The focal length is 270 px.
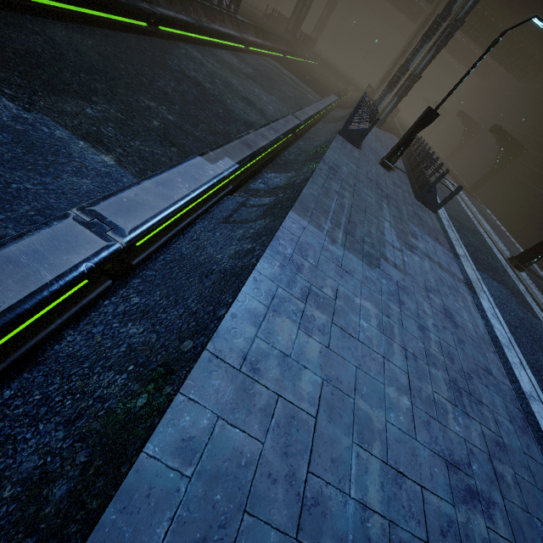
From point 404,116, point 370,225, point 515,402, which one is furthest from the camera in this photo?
point 404,116

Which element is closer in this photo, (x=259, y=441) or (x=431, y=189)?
(x=259, y=441)

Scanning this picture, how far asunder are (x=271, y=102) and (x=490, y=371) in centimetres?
1382

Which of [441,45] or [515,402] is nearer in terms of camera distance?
[515,402]

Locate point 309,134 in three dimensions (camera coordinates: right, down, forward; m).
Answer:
(1.77, -6.42, 12.71)

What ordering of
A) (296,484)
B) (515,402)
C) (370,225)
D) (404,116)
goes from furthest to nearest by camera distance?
(404,116) > (370,225) > (515,402) > (296,484)

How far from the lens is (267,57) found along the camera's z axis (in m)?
21.7

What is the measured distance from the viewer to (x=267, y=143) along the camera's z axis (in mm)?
7324

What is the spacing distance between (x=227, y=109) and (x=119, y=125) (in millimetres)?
4961

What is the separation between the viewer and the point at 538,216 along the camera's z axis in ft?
62.0

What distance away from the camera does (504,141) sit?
78.5 feet

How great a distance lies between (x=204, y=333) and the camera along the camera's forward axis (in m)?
2.67

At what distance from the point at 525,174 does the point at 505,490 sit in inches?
1113

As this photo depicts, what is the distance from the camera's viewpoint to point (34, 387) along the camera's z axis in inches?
94.1

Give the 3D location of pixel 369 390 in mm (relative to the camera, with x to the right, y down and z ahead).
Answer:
(1092, 1328, 3025)

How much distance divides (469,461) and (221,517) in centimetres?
303

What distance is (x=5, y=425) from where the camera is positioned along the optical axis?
2.14 meters

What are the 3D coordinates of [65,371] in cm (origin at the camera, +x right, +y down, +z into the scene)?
(-192, 93, 254)

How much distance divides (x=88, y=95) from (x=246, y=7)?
3306 centimetres

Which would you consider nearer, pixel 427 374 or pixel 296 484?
pixel 296 484

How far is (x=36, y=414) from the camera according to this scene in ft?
7.30

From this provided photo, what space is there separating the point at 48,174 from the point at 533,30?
40.6 m

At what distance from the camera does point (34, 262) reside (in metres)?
2.44
